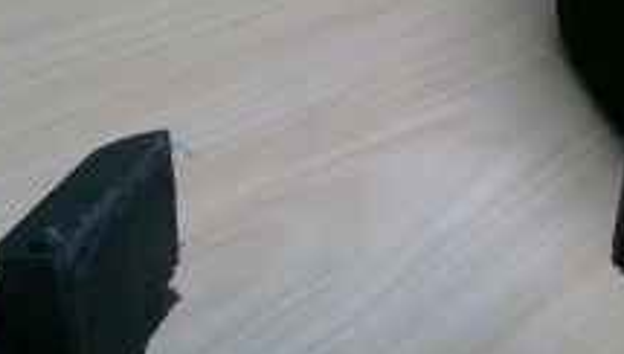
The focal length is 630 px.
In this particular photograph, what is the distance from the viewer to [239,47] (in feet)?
0.797

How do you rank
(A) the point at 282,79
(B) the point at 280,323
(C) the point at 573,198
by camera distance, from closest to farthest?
(B) the point at 280,323 → (C) the point at 573,198 → (A) the point at 282,79

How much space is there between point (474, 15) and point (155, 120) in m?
0.140

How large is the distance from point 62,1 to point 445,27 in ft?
0.523

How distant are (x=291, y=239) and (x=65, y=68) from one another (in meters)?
0.113

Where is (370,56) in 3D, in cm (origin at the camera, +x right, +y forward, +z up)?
(2.3, 24.1, 4.7)

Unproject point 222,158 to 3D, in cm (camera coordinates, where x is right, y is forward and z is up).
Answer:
(-2.9, 20.7, 0.6)

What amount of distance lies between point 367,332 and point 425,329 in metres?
0.015

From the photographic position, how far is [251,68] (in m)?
0.235

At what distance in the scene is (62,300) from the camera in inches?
2.68

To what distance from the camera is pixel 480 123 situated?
0.219 metres

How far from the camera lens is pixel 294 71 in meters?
0.235

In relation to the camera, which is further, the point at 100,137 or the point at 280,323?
the point at 100,137

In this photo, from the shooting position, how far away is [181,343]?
16.5 centimetres

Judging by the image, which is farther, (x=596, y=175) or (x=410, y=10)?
(x=410, y=10)

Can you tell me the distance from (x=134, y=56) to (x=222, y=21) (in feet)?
0.126

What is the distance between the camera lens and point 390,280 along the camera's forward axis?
0.585 feet

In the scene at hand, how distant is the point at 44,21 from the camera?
25.0cm

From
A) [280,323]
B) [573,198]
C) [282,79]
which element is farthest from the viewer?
[282,79]

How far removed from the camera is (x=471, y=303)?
17.4 centimetres

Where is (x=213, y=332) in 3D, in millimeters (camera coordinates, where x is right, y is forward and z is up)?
(-25, 167, -40)

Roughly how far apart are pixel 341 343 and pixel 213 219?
5.4cm

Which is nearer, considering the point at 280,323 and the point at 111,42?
the point at 280,323
